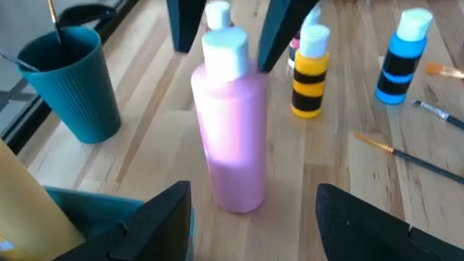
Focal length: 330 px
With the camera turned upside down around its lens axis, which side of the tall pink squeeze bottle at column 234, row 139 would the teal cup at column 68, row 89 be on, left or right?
right
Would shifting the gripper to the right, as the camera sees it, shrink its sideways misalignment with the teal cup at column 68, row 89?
no
